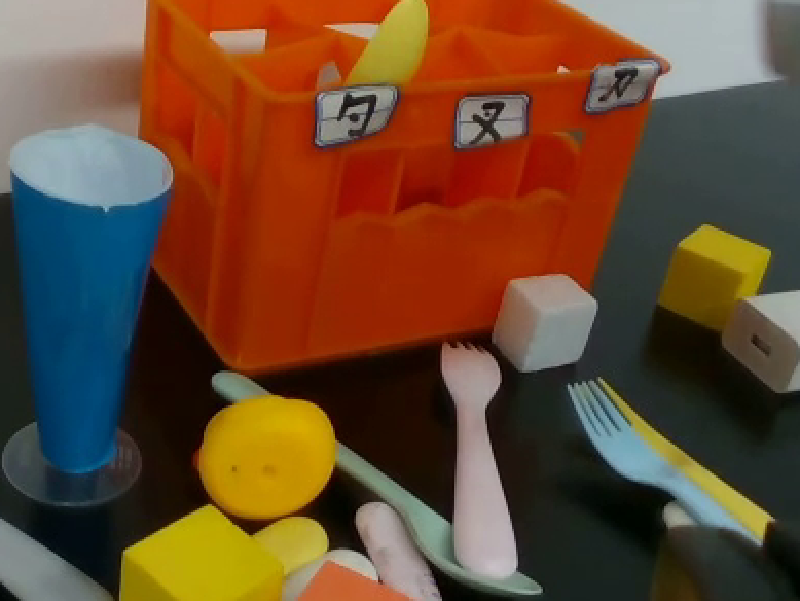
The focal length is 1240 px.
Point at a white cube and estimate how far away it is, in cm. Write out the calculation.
Pixel: (546, 320)
Edge pixels: (528, 371), (560, 274)
Apparent size = sqrt((560 - 528)**2 + (371 - 274)**2) = 102 px
Physical size ~ 4.9 cm
Depth = focal length * physical size / apparent size = 1240 * 4.9 / 102 = 59.6 cm
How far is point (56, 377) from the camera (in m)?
0.443
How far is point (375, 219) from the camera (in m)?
0.520
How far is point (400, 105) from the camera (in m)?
0.492
